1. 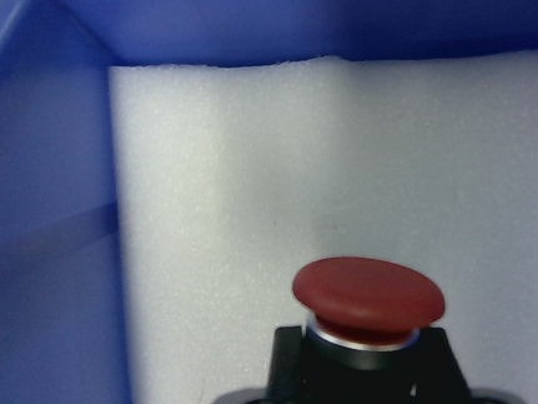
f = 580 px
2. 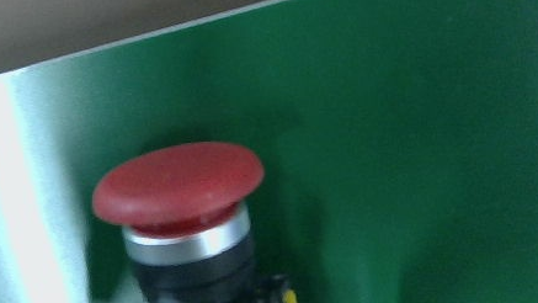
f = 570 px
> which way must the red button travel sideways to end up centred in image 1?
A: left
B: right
A
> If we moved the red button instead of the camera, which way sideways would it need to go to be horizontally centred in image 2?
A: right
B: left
A
